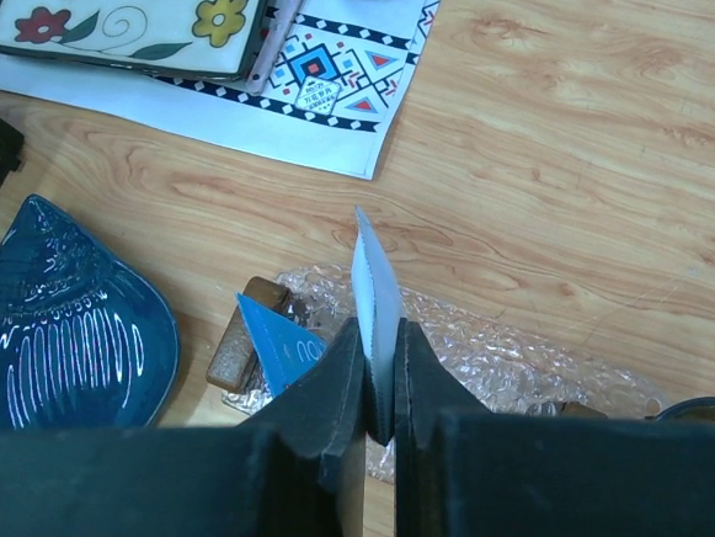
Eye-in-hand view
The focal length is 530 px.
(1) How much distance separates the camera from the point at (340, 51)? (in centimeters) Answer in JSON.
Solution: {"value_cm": 40.4}
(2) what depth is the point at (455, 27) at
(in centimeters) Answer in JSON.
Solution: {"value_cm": 40.1}
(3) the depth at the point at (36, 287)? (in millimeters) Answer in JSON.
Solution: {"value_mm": 351}
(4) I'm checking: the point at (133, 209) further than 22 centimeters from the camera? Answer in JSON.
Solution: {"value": true}
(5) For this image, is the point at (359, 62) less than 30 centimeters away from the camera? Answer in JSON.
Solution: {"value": false}
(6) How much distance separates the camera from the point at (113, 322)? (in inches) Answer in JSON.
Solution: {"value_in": 13.4}
